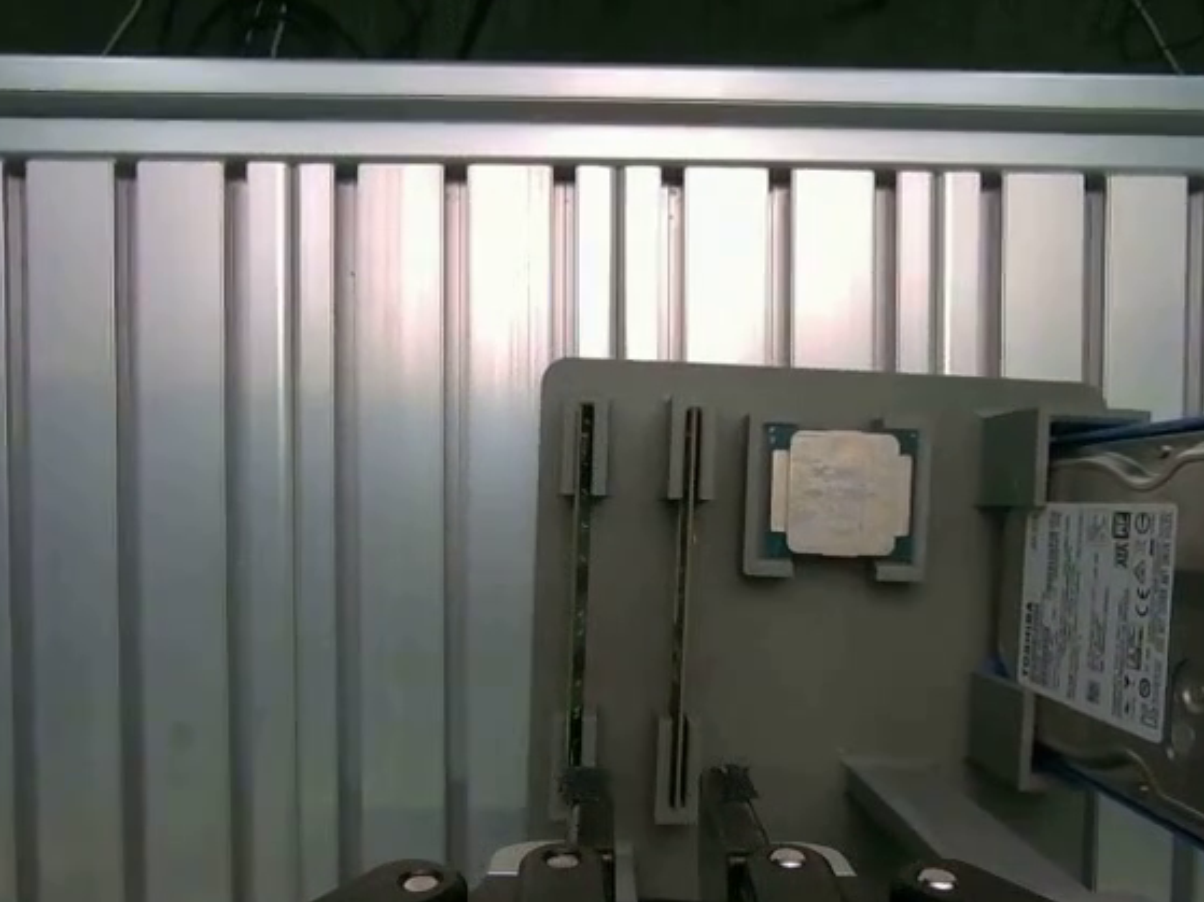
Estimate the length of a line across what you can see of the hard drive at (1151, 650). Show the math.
Real size ≈ 10.1 cm
Opposite edges: (1151, 433), (1151, 810)
Size in the image = 810 - 433 = 377 px
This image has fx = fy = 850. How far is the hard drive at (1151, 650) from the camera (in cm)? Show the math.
Distance from the camera = focal length · real size / size in the image = 850 · 10.1 / 377 = 22.8 cm
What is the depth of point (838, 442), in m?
0.294
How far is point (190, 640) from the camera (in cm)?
31.0
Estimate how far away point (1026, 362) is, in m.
0.316
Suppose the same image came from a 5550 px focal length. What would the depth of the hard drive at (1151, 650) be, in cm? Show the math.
Distance from the camera = focal length · real size / size in the image = 5550 · 10.1 / 377 = 148.7 cm
